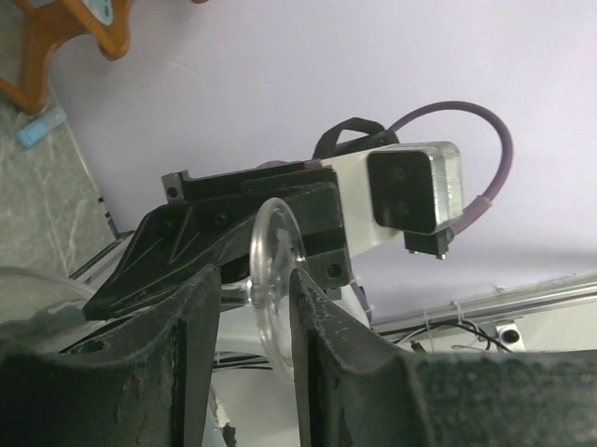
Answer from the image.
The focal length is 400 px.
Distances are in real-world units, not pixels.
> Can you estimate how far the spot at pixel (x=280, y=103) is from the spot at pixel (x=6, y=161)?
39.6cm
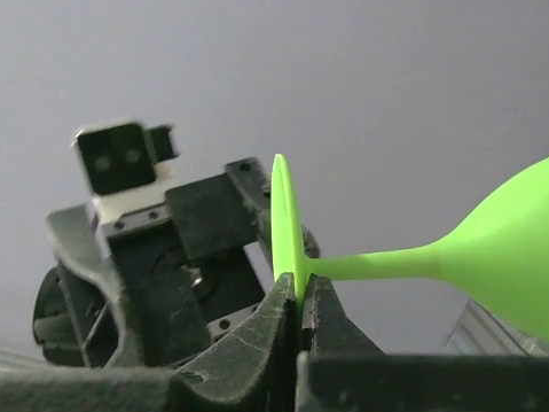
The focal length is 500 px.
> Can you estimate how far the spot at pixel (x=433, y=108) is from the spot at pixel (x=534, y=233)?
53.6cm
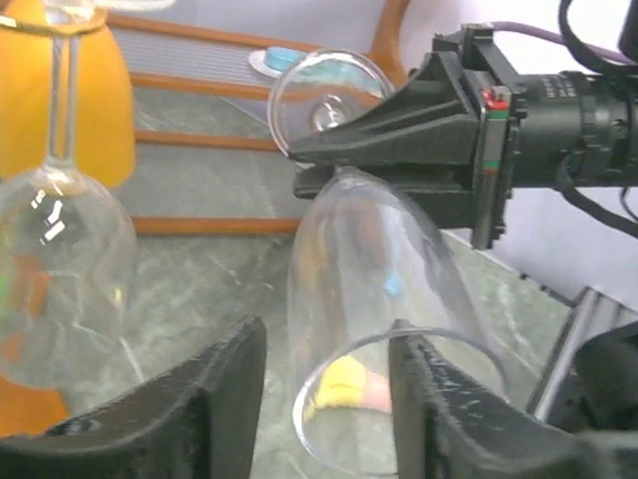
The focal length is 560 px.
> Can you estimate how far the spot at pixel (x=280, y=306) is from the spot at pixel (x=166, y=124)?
32.0cm
